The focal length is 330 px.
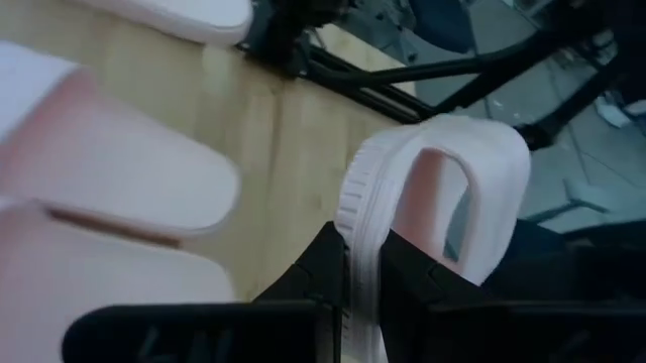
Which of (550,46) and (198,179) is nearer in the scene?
(198,179)

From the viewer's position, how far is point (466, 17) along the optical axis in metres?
2.09

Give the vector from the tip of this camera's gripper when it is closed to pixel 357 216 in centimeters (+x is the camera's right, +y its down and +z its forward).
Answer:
(-0.1, -1.0, -1.6)

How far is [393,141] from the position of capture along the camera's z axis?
10.9cm

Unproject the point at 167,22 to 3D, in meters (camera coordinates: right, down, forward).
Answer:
(-0.148, -0.152, 0.304)

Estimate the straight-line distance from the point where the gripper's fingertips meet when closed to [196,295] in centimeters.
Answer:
15.6

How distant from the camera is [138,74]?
290mm

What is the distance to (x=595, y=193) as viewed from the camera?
126.9cm

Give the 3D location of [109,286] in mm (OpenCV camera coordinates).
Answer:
(-134, 64, 201)

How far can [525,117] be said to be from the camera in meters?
3.54

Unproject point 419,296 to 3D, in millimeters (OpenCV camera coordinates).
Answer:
(18, 21, 62)

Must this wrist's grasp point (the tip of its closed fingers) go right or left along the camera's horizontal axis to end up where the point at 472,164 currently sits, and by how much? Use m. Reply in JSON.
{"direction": "right", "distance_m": 0.047}

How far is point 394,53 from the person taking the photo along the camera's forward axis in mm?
2359

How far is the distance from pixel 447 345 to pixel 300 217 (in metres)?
0.45

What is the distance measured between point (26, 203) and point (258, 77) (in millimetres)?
419

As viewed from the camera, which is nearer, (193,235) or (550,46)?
(193,235)

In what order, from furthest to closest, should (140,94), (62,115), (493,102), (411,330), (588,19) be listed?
(493,102) → (588,19) → (140,94) → (62,115) → (411,330)

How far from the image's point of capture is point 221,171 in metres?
0.26

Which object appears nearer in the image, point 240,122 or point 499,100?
point 240,122

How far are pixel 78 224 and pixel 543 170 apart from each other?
373.7cm

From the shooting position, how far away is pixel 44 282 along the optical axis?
19.0 cm

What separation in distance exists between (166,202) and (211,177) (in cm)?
3.8

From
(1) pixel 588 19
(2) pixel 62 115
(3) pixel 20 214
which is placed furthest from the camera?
(1) pixel 588 19

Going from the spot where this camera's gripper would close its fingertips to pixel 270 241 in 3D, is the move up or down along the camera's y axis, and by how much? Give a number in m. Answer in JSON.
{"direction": "down", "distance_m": 0.060}

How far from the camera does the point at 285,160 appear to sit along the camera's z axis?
0.52m

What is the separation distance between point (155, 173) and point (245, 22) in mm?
189

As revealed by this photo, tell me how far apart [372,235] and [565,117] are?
2.745 feet
